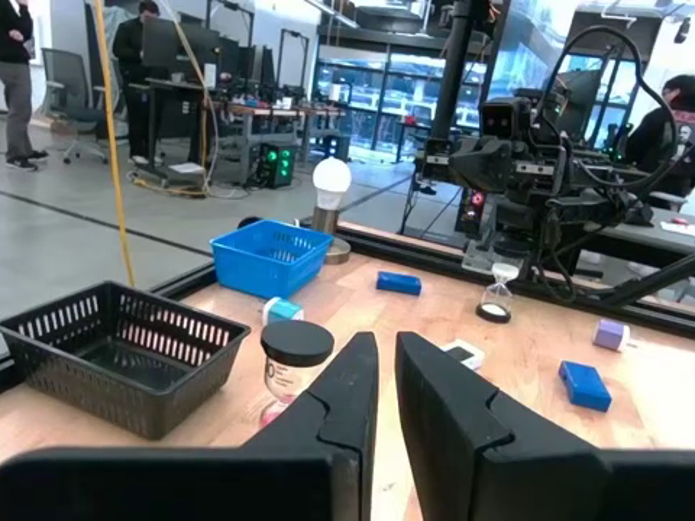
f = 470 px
<question>How much farther from the viewer is the point at (x=307, y=54) than the point at (x=186, y=297)?
A) 336.5 cm B) 614.9 cm</question>
<answer>A</answer>
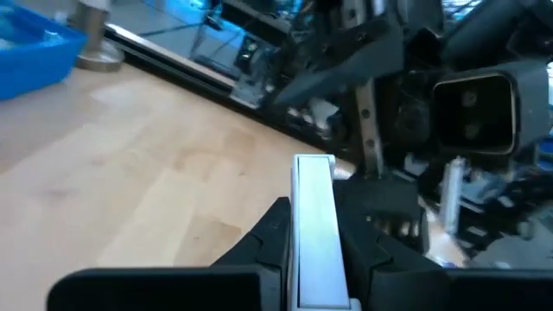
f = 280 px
<question>How much farther from the viewer is the point at (x=202, y=135) than the point at (x=194, y=162)?
A) 5.9 cm B) 11.3 cm C) 3.1 cm</question>
<answer>A</answer>
